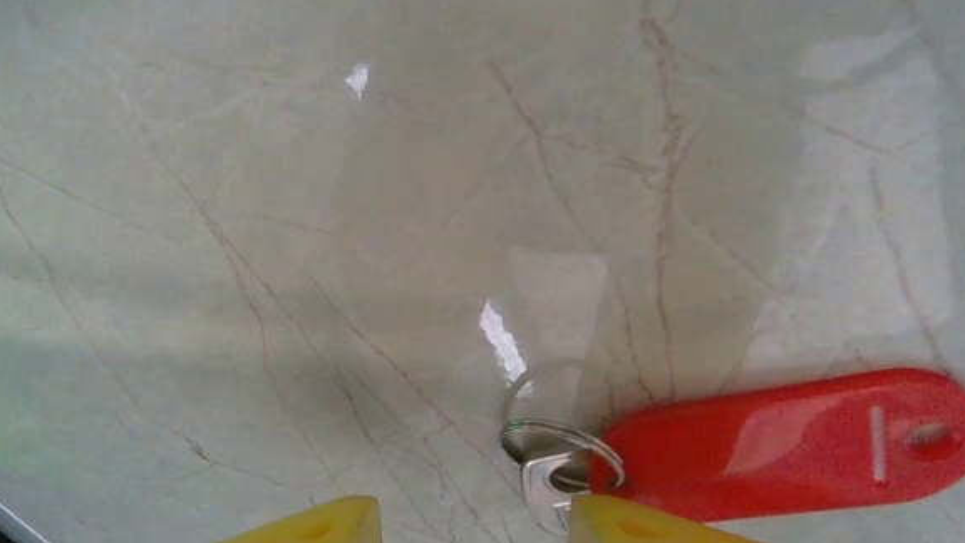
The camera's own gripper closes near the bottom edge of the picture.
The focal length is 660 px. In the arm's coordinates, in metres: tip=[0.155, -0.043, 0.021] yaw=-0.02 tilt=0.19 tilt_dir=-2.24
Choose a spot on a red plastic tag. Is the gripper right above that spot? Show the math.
Red plastic tag: pixel (892, 434)
Where the gripper would land: (480, 472)
Error right in the picture ≈ 0.052 m
Error up in the picture ≈ 0.018 m
Picture right, in the arm's axes = (cos(yaw), sin(yaw)) = (cos(-0.02), sin(-0.02)) = (1.000, -0.020)
Picture up, in the arm's axes = (-sin(yaw), cos(yaw)) = (0.020, 1.000)
Move = error right × picture right + error up × picture up = 0.052 × (1.000, -0.020) + 0.018 × (0.020, 1.000) = (0.052, 0.017) m
New position = tip + move = (0.155, -0.043) + (0.052, 0.017) = (0.207, -0.026) m
Length of the move = √(0.052² + 0.017²) = 0.055 m
Lined up (within 0.02 m)? 0.055 ≥ 0.02, so no
